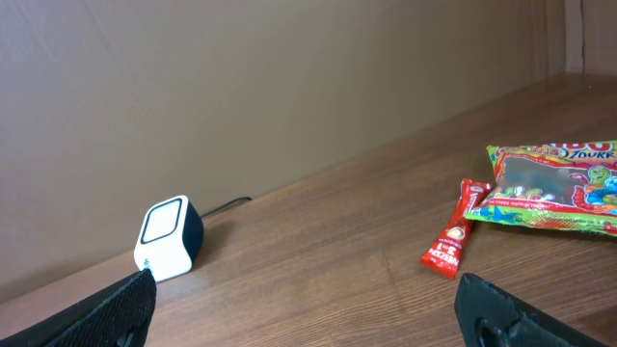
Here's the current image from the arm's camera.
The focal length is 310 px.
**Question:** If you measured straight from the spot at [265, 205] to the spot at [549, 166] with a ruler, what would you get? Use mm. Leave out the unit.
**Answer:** 440

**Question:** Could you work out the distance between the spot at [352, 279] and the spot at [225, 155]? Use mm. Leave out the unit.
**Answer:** 363

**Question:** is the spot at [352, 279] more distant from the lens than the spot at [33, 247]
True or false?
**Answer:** false

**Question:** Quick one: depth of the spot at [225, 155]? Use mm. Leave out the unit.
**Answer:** 608

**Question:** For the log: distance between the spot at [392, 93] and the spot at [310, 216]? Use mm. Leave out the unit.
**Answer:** 283

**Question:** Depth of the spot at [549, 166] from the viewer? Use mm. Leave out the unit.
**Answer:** 341

